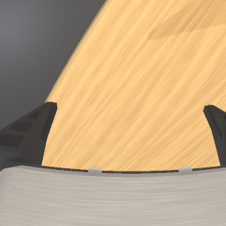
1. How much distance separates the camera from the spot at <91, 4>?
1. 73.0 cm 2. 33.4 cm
1.
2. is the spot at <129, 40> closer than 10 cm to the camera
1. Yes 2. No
2.
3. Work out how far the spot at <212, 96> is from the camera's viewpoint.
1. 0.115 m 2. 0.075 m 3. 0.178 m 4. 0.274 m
3.
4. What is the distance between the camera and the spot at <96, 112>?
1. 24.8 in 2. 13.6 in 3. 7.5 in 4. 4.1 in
3.
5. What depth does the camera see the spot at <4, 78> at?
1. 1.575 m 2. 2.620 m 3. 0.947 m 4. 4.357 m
3.
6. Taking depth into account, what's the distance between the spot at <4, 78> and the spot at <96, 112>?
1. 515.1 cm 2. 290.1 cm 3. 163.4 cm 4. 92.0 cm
4.
